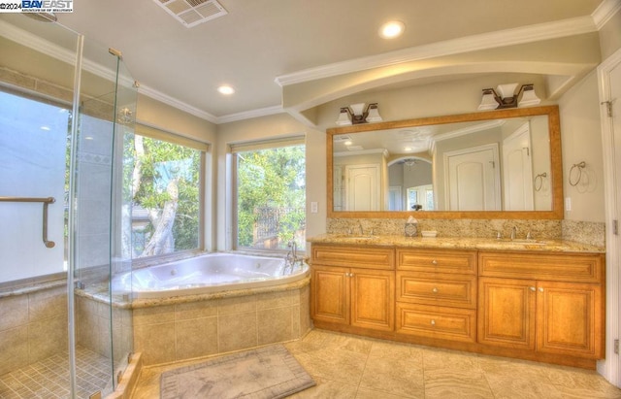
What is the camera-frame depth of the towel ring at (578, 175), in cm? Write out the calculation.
Opposite edges: (582, 160), (573, 186)
Physical size across the line of sight ≈ 21.4 cm
Apparent size = √((582 − 573)² + (186 − 160)²) = 28 px
Focal length ≈ 270 px
Distance from the camera = focal length × physical size / apparent size = 270 × 21.4 / 28 = 206.4 cm
